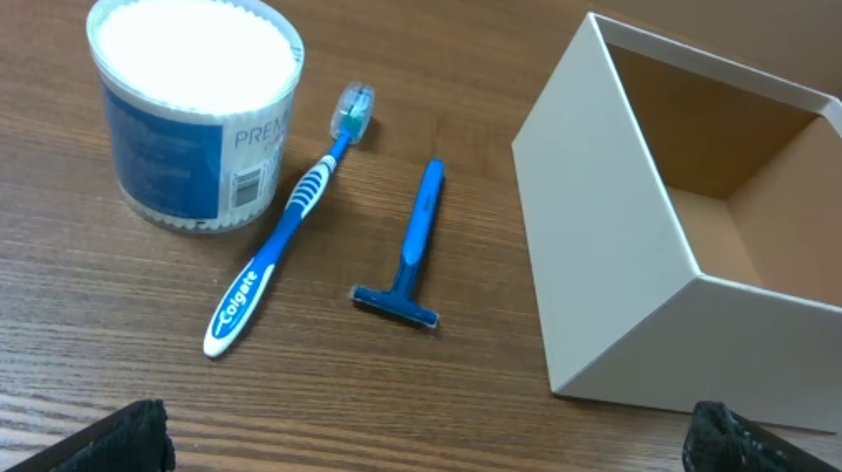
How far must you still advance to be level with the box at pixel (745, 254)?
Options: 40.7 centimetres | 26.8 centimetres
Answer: 26.8 centimetres
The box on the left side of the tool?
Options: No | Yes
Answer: No
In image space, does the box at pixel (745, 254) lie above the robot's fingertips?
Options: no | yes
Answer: yes
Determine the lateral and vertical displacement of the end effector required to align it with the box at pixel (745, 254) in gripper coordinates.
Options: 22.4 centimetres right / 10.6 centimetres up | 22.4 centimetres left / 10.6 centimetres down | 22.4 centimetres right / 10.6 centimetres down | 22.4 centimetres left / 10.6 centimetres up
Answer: 22.4 centimetres right / 10.6 centimetres down
